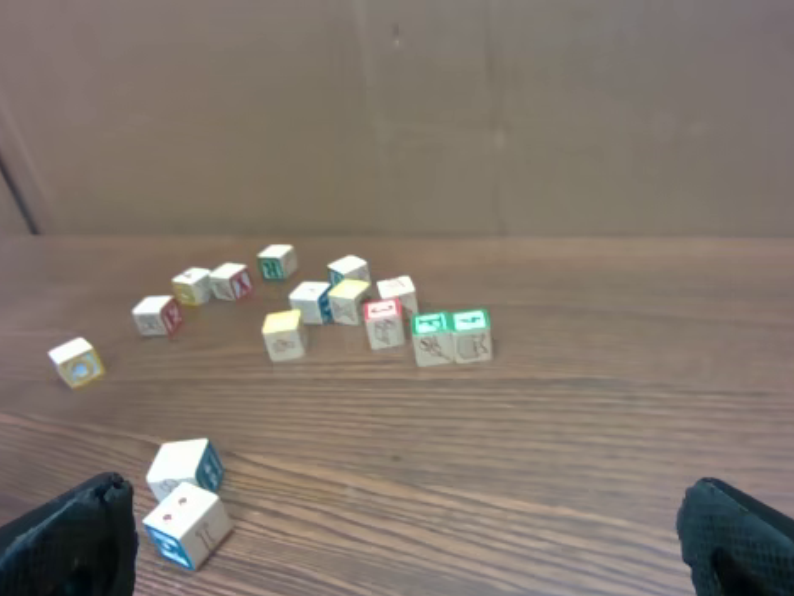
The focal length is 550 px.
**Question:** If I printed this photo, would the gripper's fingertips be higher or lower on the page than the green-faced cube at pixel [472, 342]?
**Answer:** In the photo, the gripper's fingertips appear lower than the green-faced cube at pixel [472, 342].

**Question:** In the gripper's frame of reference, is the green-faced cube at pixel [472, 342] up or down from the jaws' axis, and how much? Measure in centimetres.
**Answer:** The up/down move of the end effector in its own frame that lines it up with the green-faced cube at pixel [472, 342] is 13.3 cm down.

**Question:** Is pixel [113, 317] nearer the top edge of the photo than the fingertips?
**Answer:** Yes.

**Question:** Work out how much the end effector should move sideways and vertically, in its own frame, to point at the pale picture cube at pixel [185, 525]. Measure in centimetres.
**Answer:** The sideways and vertical offset from the gripper's axis to the pale picture cube at pixel [185, 525] is 12.7 cm left and 15.9 cm down.

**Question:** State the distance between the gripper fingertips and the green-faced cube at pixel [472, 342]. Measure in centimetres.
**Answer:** Close to 33.5 cm.

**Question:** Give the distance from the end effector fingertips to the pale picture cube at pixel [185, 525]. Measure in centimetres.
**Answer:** Around 25.0 cm to the pale picture cube at pixel [185, 525].

